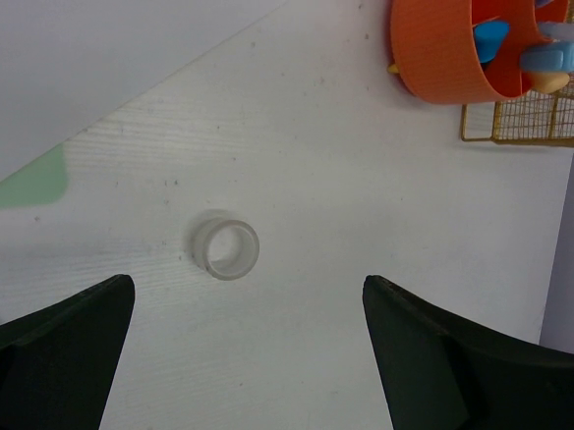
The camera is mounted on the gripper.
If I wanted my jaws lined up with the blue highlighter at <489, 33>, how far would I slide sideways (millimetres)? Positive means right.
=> 185
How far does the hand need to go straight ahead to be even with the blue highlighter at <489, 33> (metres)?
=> 0.232
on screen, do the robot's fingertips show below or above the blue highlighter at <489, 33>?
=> below
